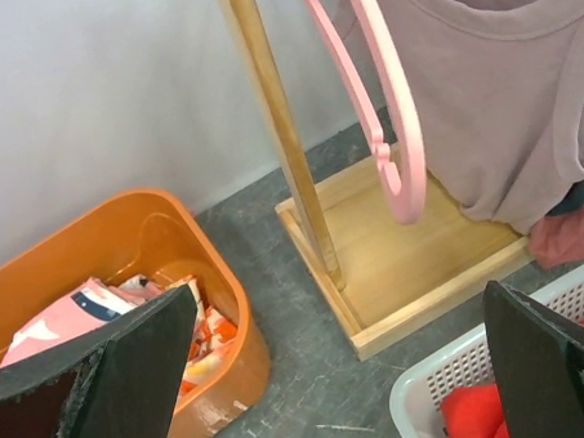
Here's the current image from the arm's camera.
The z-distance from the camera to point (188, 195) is 78 centimeters.
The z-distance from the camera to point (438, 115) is 50 centimeters.
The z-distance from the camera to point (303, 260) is 65 centimeters.
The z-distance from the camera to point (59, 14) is 54 centimeters.
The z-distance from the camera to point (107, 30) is 57 centimeters.
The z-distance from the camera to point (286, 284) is 69 centimeters.
